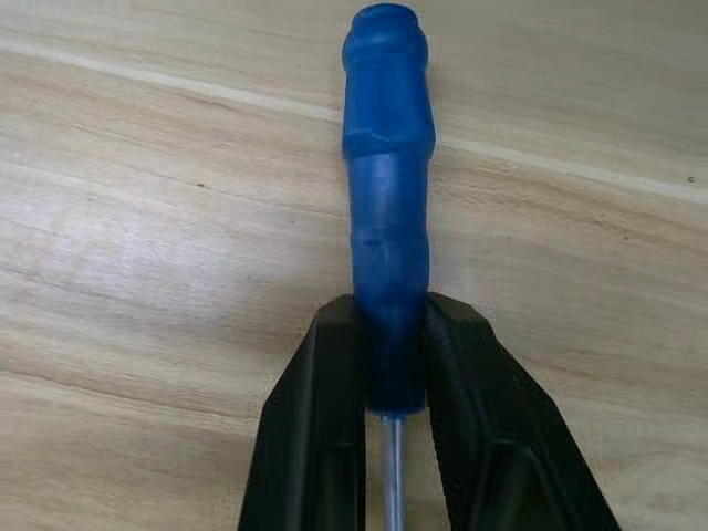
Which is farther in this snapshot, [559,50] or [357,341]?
[559,50]

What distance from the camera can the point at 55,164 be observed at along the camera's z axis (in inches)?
4.24

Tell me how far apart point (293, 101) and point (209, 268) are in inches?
1.90

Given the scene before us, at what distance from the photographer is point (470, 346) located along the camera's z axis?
72mm

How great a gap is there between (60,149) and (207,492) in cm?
9.1

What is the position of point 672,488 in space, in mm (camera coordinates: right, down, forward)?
(81, 56, 109)

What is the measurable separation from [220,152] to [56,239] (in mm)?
45

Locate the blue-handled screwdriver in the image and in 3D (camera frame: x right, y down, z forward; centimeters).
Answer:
[387, 211], at (0.7, -1.2, 9.3)

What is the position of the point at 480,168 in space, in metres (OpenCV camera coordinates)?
(0.033, -0.026, 0.114)

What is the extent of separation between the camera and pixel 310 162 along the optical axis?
111mm

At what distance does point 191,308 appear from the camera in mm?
104

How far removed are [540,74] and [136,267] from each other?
118mm

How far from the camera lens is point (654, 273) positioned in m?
0.12

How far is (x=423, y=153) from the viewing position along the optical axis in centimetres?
9.5

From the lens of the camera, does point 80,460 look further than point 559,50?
No

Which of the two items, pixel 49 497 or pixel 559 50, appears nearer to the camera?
pixel 49 497

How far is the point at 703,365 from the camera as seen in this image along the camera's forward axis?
0.11 metres

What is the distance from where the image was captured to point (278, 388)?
0.227 ft
